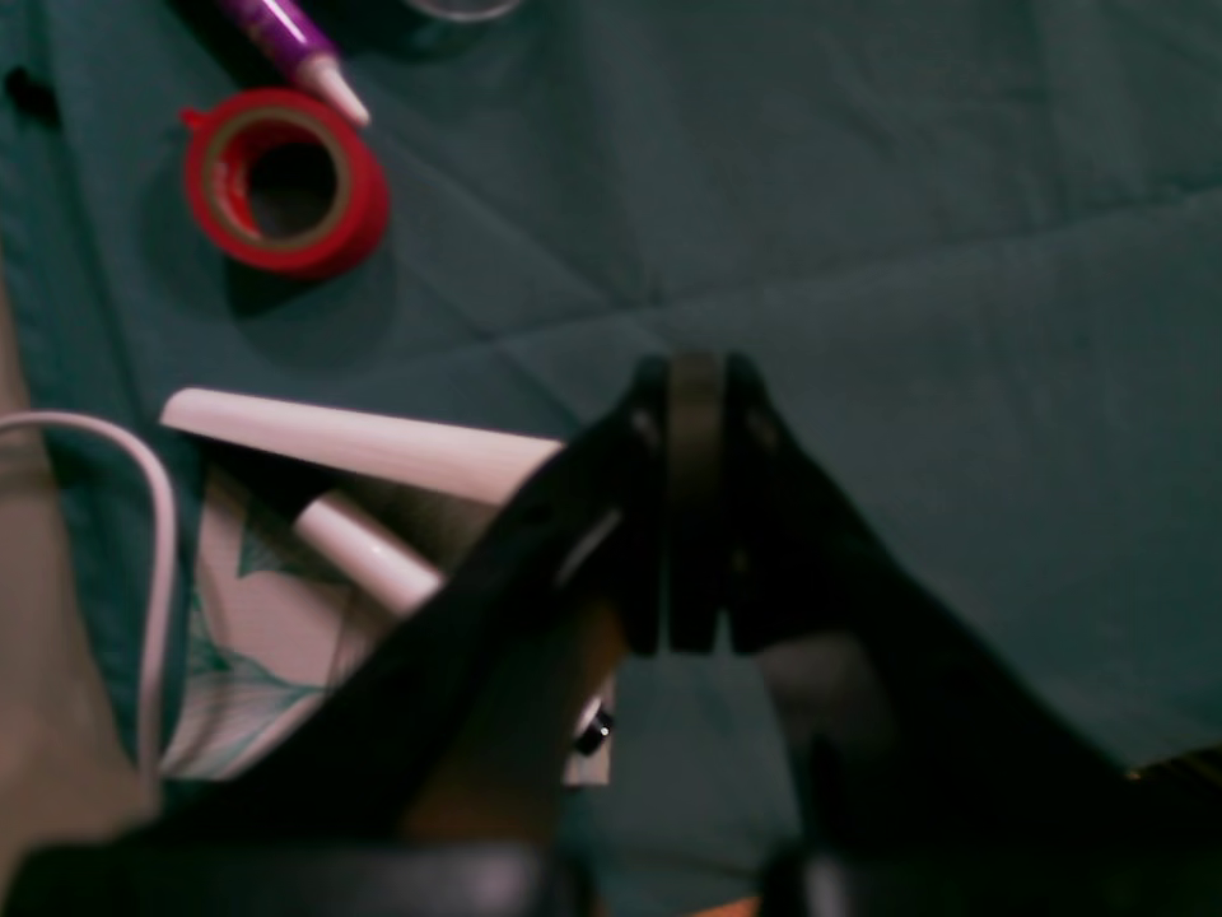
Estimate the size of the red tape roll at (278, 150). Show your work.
True span ≈ 5.0 cm
Edges: (186, 185), (386, 182)
Span in pixels = √((386 − 186)² + (185 − 182)²) = 200 px
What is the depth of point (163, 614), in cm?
17.7
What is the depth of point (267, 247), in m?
0.182
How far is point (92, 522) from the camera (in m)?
0.194
